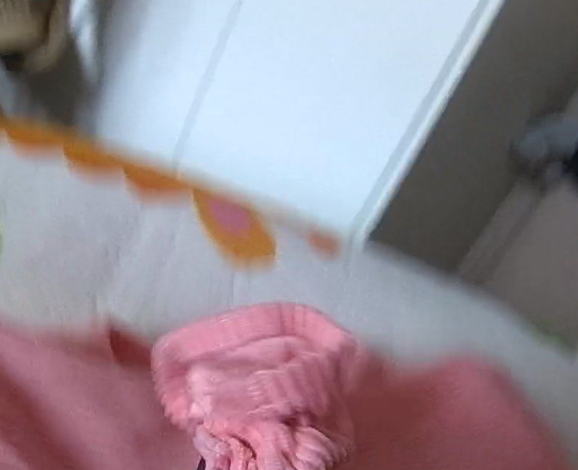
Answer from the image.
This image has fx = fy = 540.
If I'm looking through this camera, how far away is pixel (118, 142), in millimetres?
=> Close to 1097 millimetres.
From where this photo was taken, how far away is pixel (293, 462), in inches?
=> Around 4.3 inches.
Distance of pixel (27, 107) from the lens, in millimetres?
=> Depth: 1331 millimetres.
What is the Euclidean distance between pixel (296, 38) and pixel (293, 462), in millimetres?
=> Close to 754 millimetres.
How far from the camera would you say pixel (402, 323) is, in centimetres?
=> Estimated at 31.5 centimetres.
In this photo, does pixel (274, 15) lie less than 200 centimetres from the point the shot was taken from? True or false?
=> true
